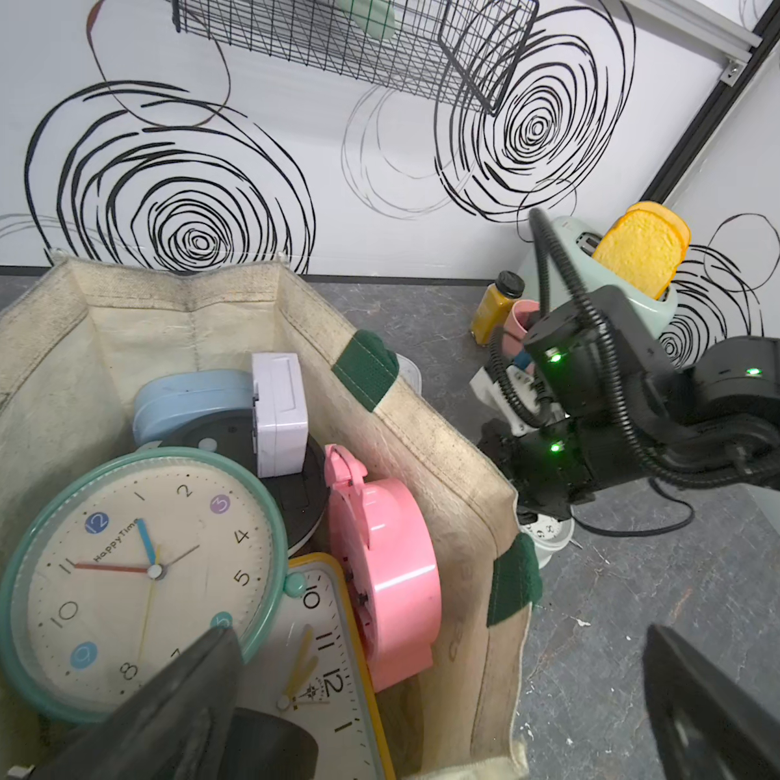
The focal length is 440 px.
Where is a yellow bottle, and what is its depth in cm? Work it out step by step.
Position in the image: (504, 290)
Edge pixels: (474, 337), (515, 274)
Size in the image = √((515 - 474)² + (337 - 274)²) = 75 px
True size ≈ 11.0 cm
Depth = focal length × true size / size in the image = 440 × 11.0 / 75 = 64.5 cm
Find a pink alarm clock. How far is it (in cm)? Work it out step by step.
Position in the image: (378, 532)
Edge pixels: (354, 456), (419, 671)
Size in the image = √((419 - 354)² + (671 - 456)²) = 225 px
True size ≈ 12.9 cm
Depth = focal length × true size / size in the image = 440 × 12.9 / 225 = 25.2 cm
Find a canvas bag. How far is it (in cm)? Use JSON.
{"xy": [27, 413], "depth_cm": 21.2}
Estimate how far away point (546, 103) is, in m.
0.634
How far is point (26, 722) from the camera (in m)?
0.181
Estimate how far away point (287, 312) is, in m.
0.290
